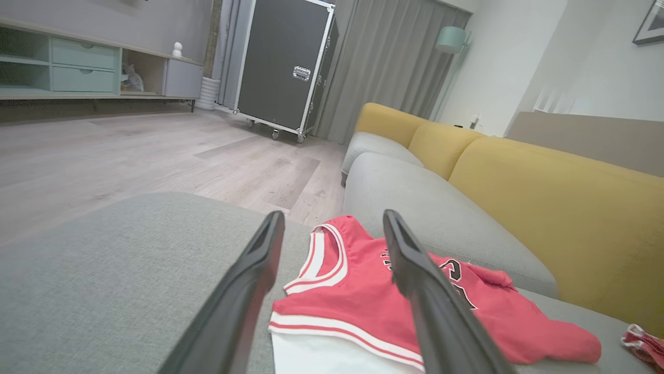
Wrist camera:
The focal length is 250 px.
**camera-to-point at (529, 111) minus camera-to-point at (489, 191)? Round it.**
0.4m.

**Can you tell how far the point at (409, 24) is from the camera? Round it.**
3.1m.

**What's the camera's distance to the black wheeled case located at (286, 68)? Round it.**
2.3m.

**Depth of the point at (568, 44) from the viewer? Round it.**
1.5m.

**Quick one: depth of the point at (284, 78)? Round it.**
2.4m.

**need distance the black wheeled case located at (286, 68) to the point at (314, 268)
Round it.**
2.4m.

